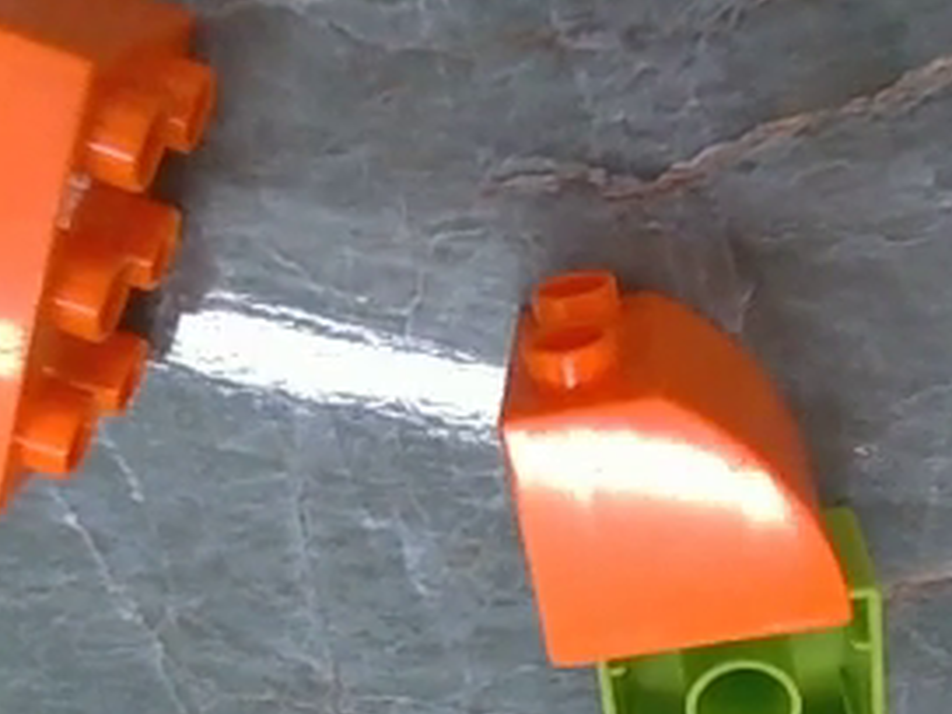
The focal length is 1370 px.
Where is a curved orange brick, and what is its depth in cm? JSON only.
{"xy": [659, 477], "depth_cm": 13.2}
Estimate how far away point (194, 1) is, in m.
0.144
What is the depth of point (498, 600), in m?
0.175
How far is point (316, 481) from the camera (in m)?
0.168
